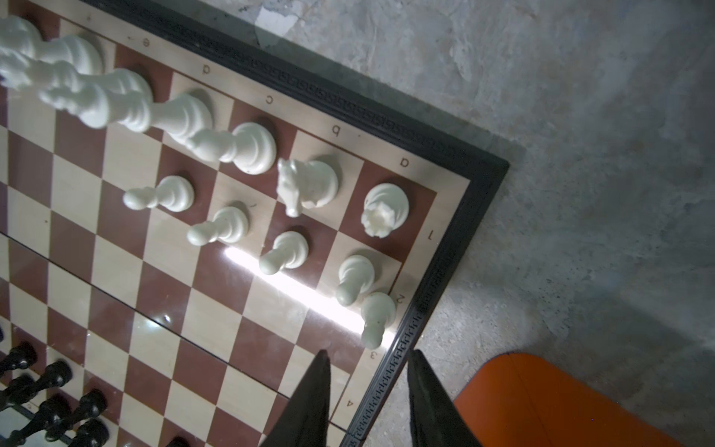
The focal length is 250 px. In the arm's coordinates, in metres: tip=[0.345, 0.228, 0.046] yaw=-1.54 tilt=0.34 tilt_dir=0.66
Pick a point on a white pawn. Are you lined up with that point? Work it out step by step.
White pawn: at (172, 194)
Going straight down, the gripper lands at: (374, 324)
Offset right in the image ≈ -0.091 m
Offset up in the image ≈ 0.057 m
Image right, in the arm's axes = (cos(yaw), sin(yaw)) = (cos(-1.54), sin(-1.54)) = (0.031, -1.000)
Image up, in the arm's axes = (-sin(yaw), cos(yaw)) = (1.000, 0.031)
Move = offset right * image right + offset up * image up = -0.091 * (0.031, -1.000) + 0.057 * (1.000, 0.031) = (0.054, 0.093) m
Target = tip + move = (0.345, 0.228) + (0.054, 0.093) = (0.399, 0.321) m
Length of the move = sqrt(0.054^2 + 0.093^2) = 0.108 m
Lined up (within 0.02 m)? 0.108 >= 0.02, so no
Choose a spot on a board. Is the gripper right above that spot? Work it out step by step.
Board: at (194, 337)
Going straight down, the gripper lands at: (374, 324)
Offset right in the image ≈ -0.101 m
Offset up in the image ≈ -0.019 m
Image right, in the arm's axes = (cos(yaw), sin(yaw)) = (cos(-1.54), sin(-1.54)) = (0.031, -1.000)
Image up, in the arm's axes = (-sin(yaw), cos(yaw)) = (1.000, 0.031)
Move = offset right * image right + offset up * image up = -0.101 * (0.031, -1.000) + (-0.019) * (1.000, 0.031) = (-0.022, 0.100) m
Target = tip + move = (0.345, 0.228) + (-0.022, 0.100) = (0.323, 0.328) m
Length of the move = sqrt((-0.022)^2 + 0.100^2) = 0.102 m
Lined up (within 0.02 m)? 0.102 >= 0.02, so no
